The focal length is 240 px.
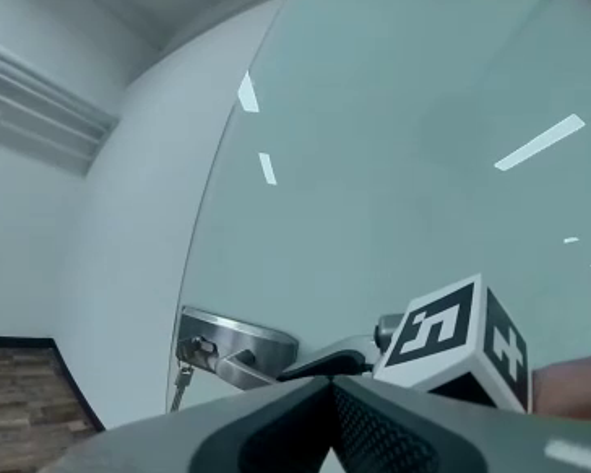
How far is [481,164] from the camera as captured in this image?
348mm

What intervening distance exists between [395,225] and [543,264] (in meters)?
0.250

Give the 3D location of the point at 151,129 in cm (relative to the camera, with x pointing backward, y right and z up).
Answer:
(-119.3, -78.3, 58.1)

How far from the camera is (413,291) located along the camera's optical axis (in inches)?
14.20

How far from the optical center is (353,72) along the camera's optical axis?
54.0 centimetres

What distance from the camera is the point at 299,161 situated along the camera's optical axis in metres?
0.550

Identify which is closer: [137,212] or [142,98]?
[137,212]

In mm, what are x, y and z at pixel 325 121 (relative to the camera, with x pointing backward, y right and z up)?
(-542, 67, 271)

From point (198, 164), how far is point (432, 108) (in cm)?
73.2

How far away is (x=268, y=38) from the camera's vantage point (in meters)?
0.817

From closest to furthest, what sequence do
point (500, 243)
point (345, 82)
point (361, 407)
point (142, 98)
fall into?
point (361, 407)
point (500, 243)
point (345, 82)
point (142, 98)

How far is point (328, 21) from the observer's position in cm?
65.4

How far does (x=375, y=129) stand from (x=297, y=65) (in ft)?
1.266

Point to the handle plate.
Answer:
(232, 347)

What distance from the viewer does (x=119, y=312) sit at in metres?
0.909

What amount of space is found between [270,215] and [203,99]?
2.485 ft

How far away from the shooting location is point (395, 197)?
41.5 centimetres

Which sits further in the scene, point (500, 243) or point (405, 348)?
point (500, 243)
